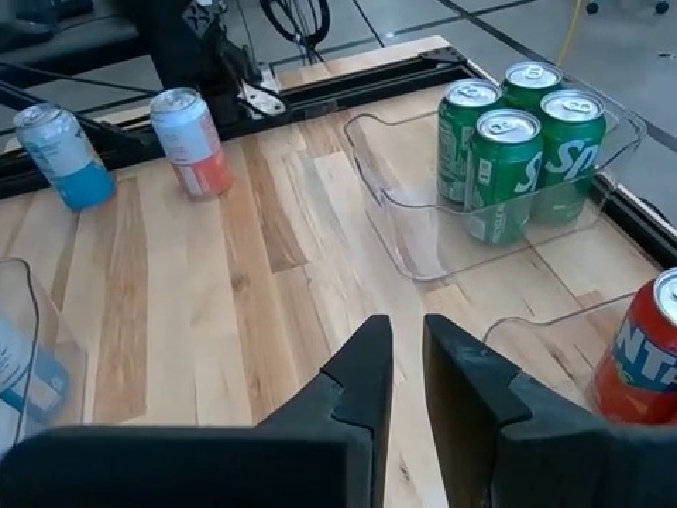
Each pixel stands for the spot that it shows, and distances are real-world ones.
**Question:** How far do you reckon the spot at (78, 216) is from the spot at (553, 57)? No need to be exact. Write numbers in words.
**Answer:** Two hundred eighty-two centimetres.

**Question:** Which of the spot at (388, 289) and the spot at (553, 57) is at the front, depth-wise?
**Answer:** The spot at (388, 289).

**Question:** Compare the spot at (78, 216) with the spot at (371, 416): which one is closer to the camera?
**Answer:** The spot at (371, 416).

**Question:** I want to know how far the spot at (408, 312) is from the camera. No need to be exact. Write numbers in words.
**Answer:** Forty-three centimetres.

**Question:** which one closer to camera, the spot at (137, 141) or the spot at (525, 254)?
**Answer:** The spot at (525, 254).

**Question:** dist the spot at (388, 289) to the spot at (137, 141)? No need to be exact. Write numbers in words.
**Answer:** Forty-three centimetres.

